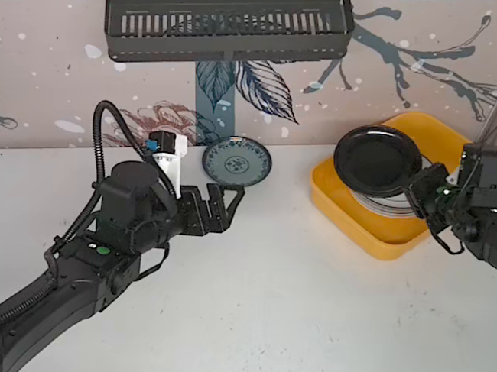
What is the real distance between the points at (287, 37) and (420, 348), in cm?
61.7
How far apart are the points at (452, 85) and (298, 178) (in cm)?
36.5
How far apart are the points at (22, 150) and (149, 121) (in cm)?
29.2
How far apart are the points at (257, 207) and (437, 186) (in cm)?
37.5
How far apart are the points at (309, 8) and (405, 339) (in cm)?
59.3
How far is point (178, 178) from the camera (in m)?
1.17
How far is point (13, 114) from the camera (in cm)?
119.9
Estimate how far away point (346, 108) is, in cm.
119.2
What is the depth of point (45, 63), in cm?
109.6
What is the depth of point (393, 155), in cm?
99.7
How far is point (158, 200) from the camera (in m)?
0.65
